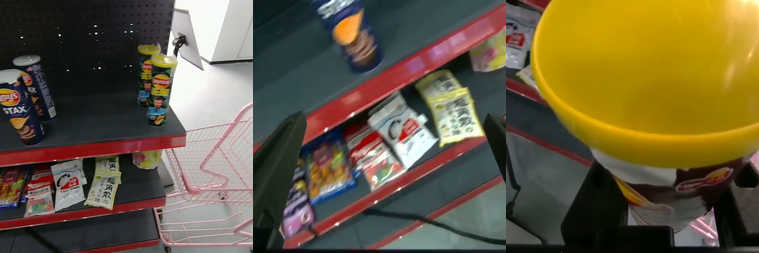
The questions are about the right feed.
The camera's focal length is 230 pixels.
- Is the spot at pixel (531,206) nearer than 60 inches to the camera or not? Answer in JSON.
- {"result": true}
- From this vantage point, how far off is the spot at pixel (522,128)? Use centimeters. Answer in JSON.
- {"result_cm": 112.5}
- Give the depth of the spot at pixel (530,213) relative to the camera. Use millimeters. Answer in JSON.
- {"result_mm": 1102}
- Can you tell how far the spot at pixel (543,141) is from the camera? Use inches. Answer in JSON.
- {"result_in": 44.2}
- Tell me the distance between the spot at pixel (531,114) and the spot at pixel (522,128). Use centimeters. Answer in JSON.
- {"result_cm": 7.4}
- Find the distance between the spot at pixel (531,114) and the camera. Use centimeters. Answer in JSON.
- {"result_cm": 115.1}
